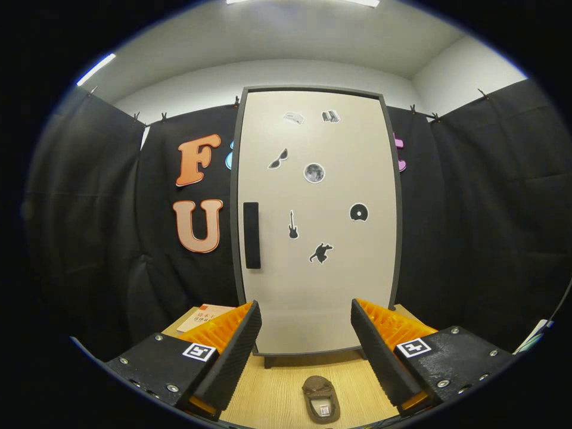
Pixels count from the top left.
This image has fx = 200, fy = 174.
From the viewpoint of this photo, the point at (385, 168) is 0.385 m away.
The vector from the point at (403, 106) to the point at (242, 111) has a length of 1.275 m.
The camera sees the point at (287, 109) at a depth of 0.387 m.
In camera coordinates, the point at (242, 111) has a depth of 0.388 m.
